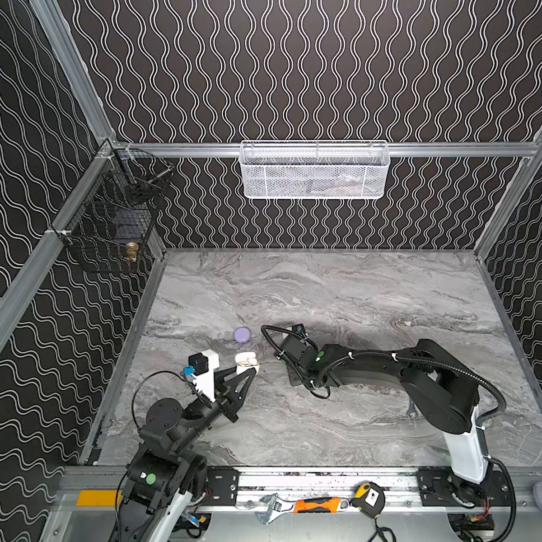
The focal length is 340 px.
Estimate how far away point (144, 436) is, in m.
0.533
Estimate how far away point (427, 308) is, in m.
1.077
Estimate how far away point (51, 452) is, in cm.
74.4
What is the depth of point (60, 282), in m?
0.753
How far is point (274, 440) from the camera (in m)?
0.833
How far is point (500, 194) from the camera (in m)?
1.071
